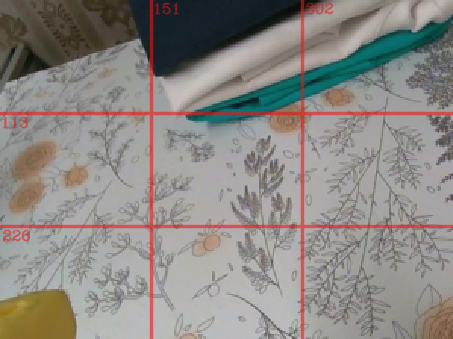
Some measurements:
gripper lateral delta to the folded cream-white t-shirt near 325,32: Right: 3 cm
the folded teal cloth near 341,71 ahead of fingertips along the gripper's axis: 23 cm
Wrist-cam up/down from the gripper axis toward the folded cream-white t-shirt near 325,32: Up
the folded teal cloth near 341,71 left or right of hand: Right
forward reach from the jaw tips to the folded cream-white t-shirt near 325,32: 22 cm
